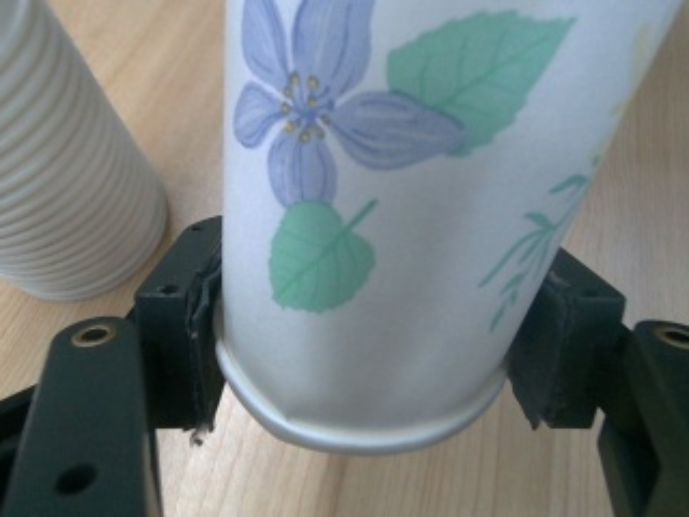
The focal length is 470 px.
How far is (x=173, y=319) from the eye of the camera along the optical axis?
75mm

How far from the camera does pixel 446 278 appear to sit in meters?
0.060

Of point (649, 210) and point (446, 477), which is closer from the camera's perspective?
point (446, 477)

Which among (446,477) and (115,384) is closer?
(115,384)

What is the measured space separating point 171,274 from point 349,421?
0.039 meters

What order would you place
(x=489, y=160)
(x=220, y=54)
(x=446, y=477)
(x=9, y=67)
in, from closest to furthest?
(x=489, y=160) → (x=9, y=67) → (x=446, y=477) → (x=220, y=54)

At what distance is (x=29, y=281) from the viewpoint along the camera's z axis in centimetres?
16.1

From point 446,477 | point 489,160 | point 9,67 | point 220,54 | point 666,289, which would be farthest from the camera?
point 220,54

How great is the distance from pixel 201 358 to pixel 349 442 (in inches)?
1.13

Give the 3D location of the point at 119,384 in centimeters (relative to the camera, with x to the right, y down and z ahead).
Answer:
(-3.0, 1.7, 6.2)

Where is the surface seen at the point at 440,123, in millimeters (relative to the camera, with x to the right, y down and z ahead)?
(10, -14, 48)

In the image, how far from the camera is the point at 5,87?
0.351 feet

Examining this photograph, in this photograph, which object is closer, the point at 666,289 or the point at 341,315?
the point at 341,315

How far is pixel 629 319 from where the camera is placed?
7.03 inches

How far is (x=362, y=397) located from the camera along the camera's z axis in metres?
0.072

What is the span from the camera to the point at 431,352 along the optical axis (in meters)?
0.068

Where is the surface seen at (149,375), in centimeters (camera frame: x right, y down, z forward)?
(-3.3, 2.0, 7.8)

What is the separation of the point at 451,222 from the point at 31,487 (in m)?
0.053

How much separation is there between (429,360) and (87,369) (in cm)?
4.9

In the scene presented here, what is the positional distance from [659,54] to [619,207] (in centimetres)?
10.5

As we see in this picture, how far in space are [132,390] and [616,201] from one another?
208 millimetres

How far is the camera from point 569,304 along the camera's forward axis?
76mm

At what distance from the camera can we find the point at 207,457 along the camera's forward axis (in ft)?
0.512
